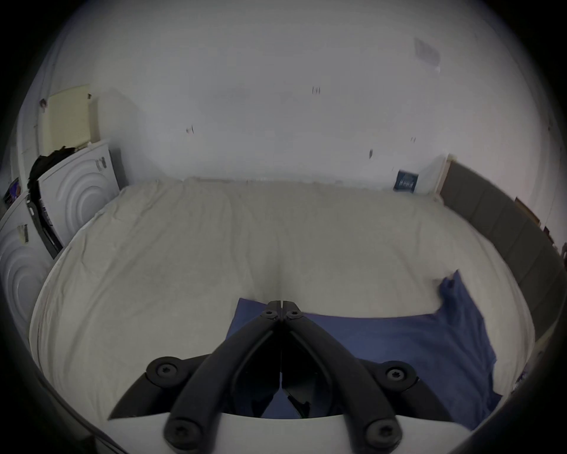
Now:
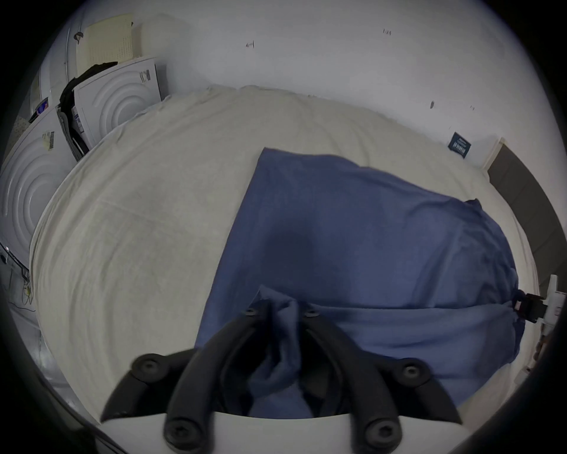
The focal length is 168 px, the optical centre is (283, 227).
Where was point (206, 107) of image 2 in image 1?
[150, 222]
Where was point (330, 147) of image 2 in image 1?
[244, 286]
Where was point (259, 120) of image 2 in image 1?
[189, 253]
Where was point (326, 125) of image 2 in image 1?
[247, 246]
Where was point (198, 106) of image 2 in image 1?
[144, 219]
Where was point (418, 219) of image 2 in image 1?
hidden
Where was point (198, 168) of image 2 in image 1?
[149, 325]
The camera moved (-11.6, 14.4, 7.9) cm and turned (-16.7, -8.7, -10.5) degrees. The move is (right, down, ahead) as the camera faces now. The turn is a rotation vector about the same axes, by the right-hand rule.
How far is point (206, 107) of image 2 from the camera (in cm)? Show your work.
Same point in image 1: (150, 222)
Lens distortion: too large to triangulate
Estimated depth ≈ 39.5 cm
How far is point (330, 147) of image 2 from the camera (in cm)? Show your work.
Same point in image 1: (244, 286)
Lens distortion: too large to triangulate
Estimated depth ≈ 25.5 cm
